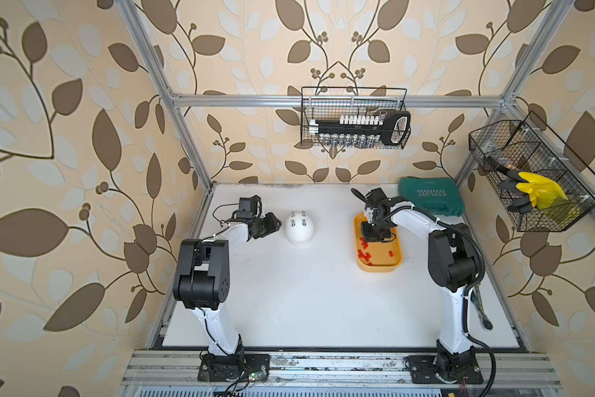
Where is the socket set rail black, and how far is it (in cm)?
(368, 130), 84.8 cm
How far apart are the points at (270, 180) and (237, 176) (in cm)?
16.1
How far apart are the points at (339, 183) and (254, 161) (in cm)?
41.3
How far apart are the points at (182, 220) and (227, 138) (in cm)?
37.5
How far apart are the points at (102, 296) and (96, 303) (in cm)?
1.9
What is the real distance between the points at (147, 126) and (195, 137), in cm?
24.1
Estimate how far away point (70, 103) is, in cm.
60.2
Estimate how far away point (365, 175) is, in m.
1.220
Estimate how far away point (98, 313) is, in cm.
65.1
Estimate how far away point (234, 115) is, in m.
0.993
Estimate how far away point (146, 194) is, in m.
0.840
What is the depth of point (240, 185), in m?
1.228
